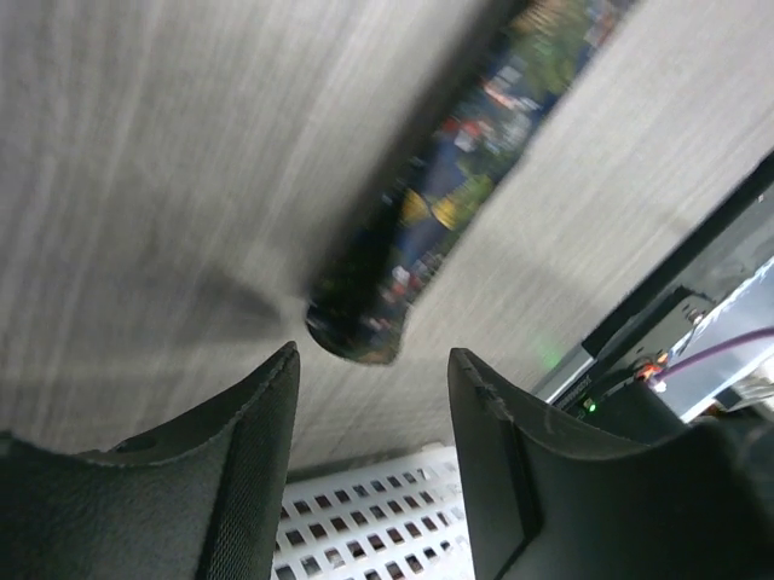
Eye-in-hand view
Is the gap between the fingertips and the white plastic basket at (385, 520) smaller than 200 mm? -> yep
